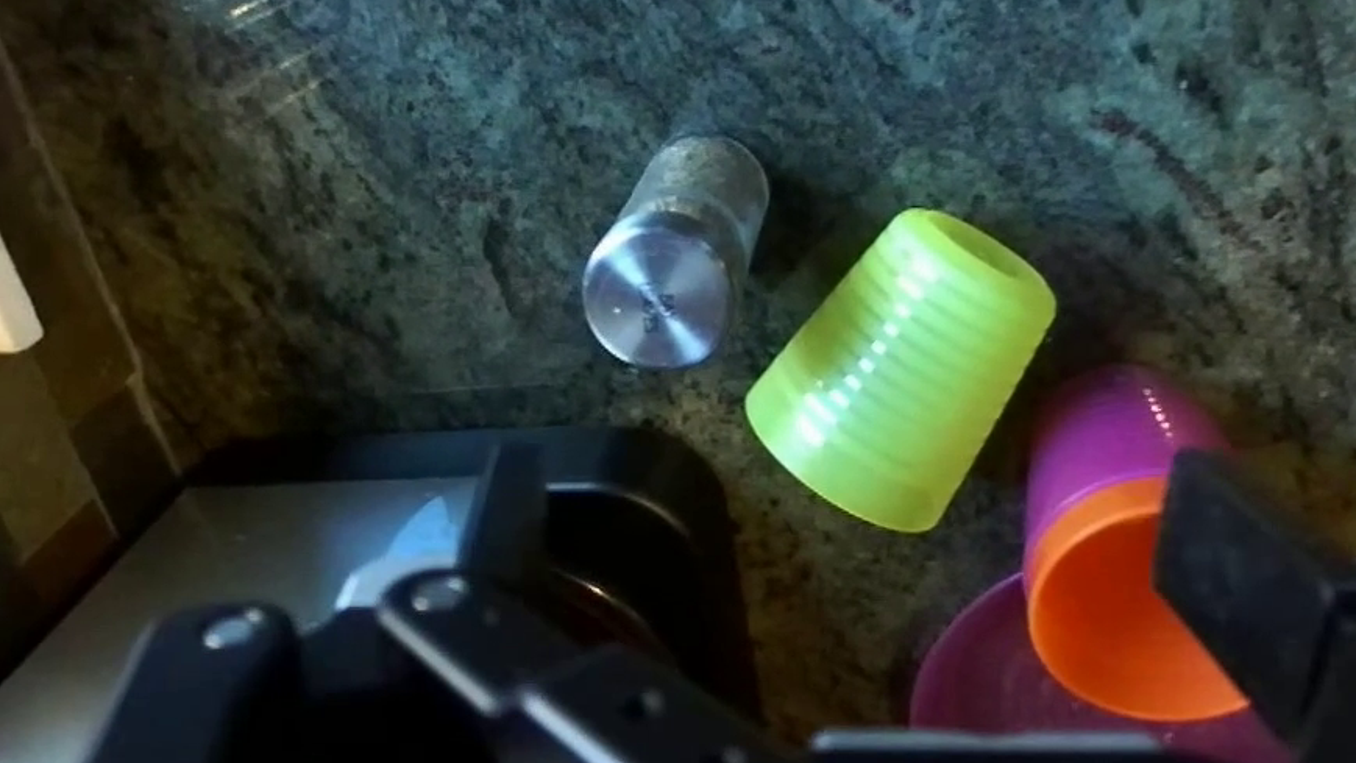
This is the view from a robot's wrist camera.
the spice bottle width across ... 4.1 cm
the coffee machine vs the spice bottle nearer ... the spice bottle
